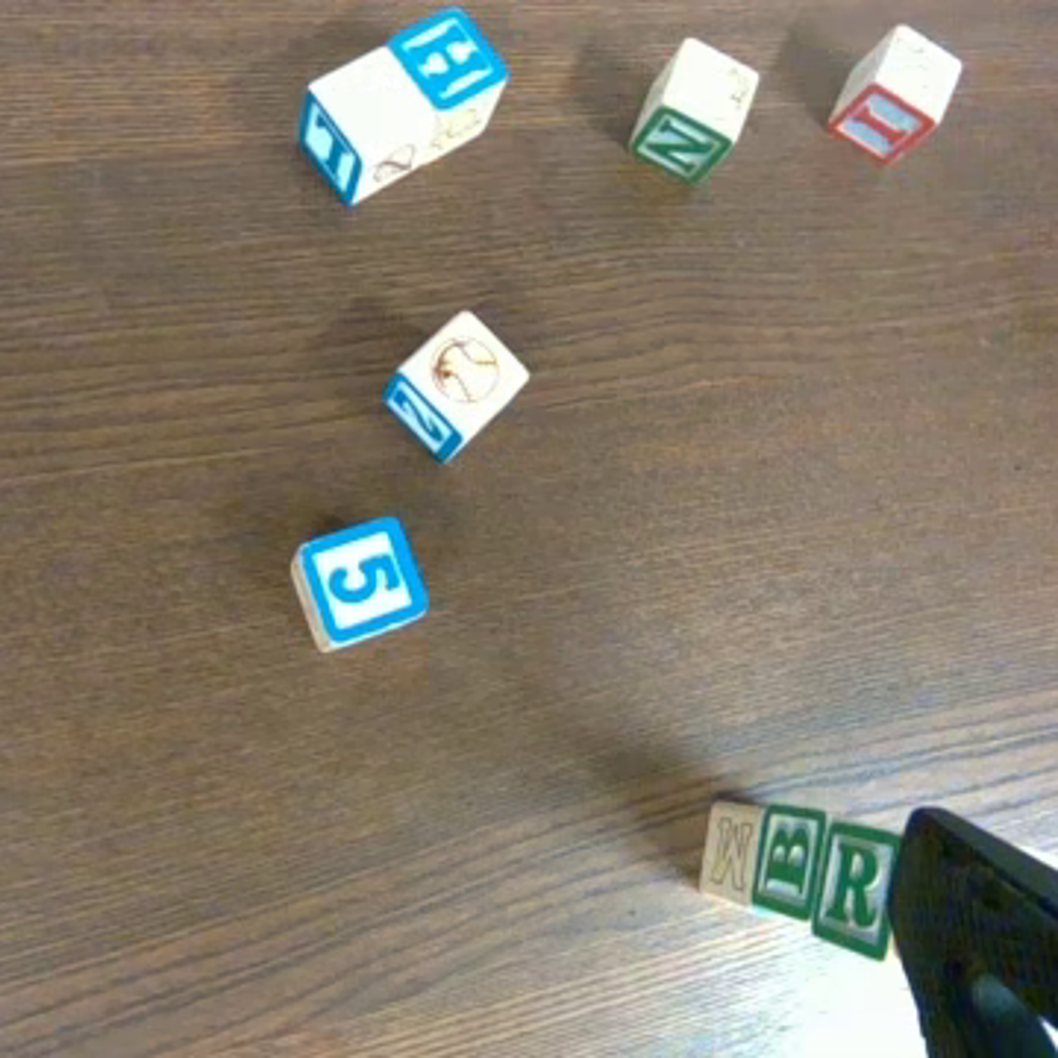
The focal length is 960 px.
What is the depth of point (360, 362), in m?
0.316
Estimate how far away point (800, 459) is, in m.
0.346
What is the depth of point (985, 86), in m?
0.404
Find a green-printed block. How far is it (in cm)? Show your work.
Pixel: (862, 850)
Edge pixels: (847, 948), (868, 826)
Size in the image = sqrt((868 - 847)^2 + (948 - 826)^2) = 124 px
True size ≈ 3.0 cm
Depth = focal length * true size / size in the image = 960 * 3.0 / 124 = 23.2 cm
